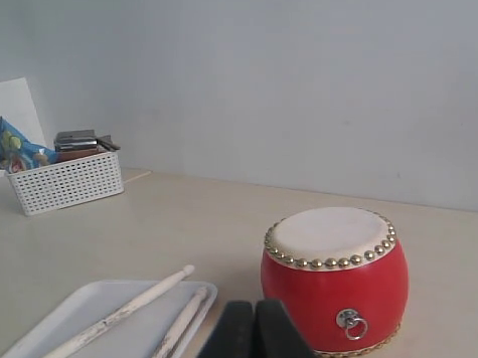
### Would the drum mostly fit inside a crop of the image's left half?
no

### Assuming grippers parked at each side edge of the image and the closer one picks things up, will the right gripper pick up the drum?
yes

